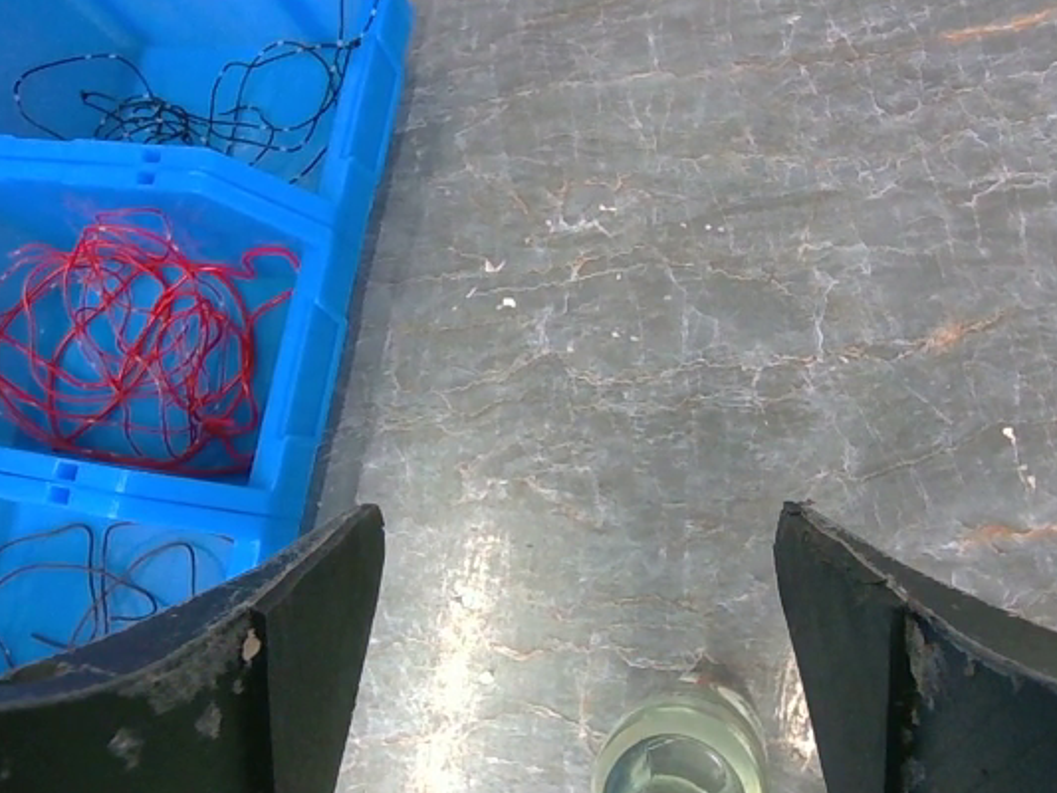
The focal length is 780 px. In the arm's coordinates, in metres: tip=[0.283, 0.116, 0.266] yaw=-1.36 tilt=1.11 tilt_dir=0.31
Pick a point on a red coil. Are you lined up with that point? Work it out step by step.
Red coil: at (117, 332)
Where the gripper would land if it went straight down: (682, 574)
Error right in the image ≈ -0.341 m
Error up in the image ≈ 0.155 m
Image right, in the arm's axes = (cos(yaw), sin(yaw)) = (cos(-1.36), sin(-1.36)) = (0.209, -0.978)
Image up, in the arm's axes = (-sin(yaw), cos(yaw)) = (0.978, 0.209)
Move = error right * image right + error up * image up = -0.341 * (0.209, -0.978) + 0.155 * (0.978, 0.209) = (0.080, 0.366) m
Goal = tip + move = (0.283, 0.116) + (0.080, 0.366) = (0.363, 0.482) m
Length of the move = sqrt(0.080^2 + 0.366^2) = 0.375 m
Lined up (within 0.02 m)? 0.375 >= 0.02, so no
